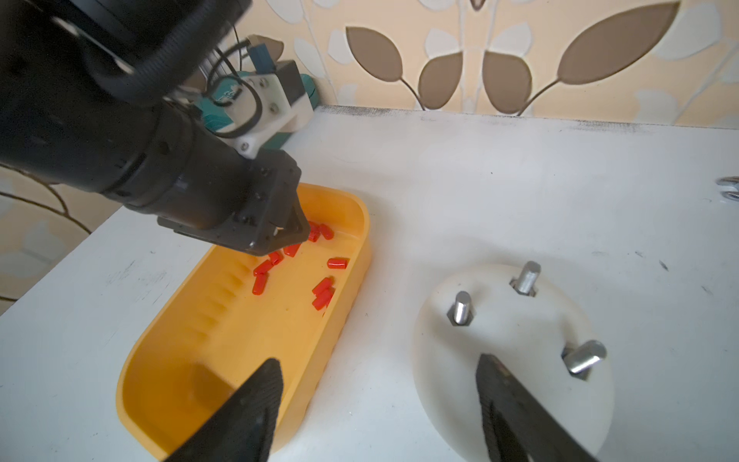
Measured from the camera, the farther of the white dome at [516, 320] and the point at [388, 141] is the point at [388, 141].
Measured from the camera, the farther of the protruding screws at [462, 306] and the point at [487, 84] is the point at [487, 84].
Measured from the camera, the farther of the point at [343, 341] and the point at [139, 129] is the point at [343, 341].
In camera coordinates, the point at [395, 288] has a depth of 0.290 m.
The point at [628, 343] lies at roughly 0.219 m from the camera.
The segment joining the protruding screws at [462, 306] and the white dome at [516, 320] has a length of 0.030 m.
The estimated depth of the point at [623, 394] from the camera is 0.201 m.
